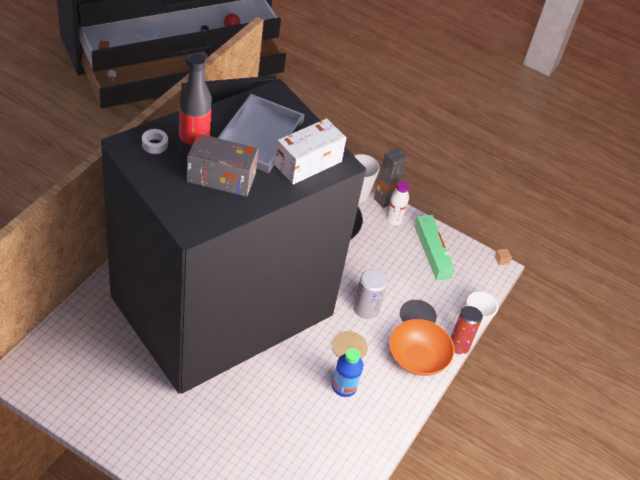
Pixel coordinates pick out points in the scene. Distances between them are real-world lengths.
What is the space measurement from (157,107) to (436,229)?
2.574 feet

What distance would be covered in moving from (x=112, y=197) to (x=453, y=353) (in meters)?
0.864

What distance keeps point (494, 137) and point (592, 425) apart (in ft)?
4.178

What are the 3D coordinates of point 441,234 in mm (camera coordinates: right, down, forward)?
(321, -15, 2621)

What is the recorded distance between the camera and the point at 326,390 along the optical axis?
2265 mm

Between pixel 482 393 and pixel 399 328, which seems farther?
pixel 482 393

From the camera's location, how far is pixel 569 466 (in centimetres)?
296.4

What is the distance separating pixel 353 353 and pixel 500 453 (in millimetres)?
990

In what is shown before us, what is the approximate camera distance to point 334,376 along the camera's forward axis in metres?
2.239

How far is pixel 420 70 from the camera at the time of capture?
4.082 metres

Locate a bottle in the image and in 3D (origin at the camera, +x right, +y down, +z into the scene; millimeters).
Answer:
(194, 105), at (-238, -255, 1877)

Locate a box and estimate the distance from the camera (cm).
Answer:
(389,176), 256.7 cm

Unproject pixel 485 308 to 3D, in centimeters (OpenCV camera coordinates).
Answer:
(40.5, 16.8, 242.8)

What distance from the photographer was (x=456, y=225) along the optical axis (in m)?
3.543

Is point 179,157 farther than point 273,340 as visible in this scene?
No

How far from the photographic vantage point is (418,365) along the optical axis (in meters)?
2.336

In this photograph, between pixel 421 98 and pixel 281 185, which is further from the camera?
pixel 421 98

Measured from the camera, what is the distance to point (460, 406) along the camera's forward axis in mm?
3053

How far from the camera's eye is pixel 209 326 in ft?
6.817
